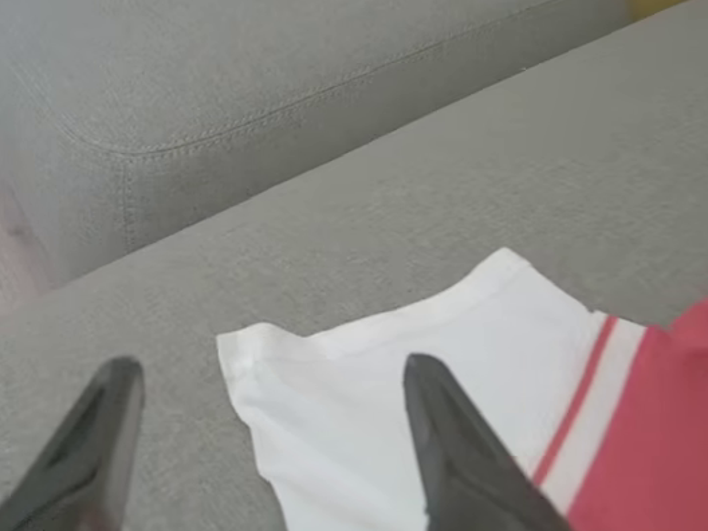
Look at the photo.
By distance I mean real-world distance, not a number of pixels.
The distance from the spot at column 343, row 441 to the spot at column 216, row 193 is 28.1 centimeters.
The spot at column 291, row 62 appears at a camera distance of 49.8 centimeters.
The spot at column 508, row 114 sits 39.6 centimeters from the camera.
